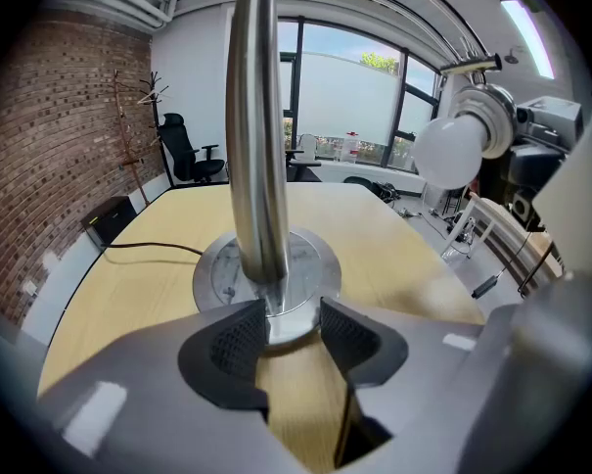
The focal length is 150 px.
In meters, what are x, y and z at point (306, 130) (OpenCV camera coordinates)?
(0.168, -1.595, 1.904)

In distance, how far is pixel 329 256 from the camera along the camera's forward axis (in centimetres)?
15.9

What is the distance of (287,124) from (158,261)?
7.797 ft

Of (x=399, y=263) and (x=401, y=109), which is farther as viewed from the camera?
(x=401, y=109)

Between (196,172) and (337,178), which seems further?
(337,178)

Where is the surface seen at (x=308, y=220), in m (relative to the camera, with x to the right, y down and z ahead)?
(0.022, -0.029, 0.258)

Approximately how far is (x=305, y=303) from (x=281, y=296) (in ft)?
0.07

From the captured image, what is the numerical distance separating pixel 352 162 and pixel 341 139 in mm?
394

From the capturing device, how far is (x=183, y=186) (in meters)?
1.88

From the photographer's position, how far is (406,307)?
0.14 m

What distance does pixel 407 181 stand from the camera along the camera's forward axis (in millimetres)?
2256

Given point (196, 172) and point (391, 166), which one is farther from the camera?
point (391, 166)

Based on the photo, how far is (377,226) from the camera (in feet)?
0.83

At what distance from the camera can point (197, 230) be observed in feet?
0.72

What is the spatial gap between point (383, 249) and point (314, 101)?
242.0 centimetres

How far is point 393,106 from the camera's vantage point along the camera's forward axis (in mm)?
1635

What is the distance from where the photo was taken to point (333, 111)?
172.2cm

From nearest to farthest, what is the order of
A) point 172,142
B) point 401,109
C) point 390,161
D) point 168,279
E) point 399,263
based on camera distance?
point 168,279
point 399,263
point 172,142
point 401,109
point 390,161

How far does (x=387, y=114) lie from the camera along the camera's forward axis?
1728mm

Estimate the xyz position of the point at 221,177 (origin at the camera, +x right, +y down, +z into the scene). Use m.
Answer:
(-1.108, -0.875, 1.950)

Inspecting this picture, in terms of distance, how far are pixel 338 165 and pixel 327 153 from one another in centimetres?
30.8

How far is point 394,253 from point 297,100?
94.57 inches

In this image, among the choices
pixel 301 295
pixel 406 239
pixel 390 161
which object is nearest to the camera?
pixel 301 295
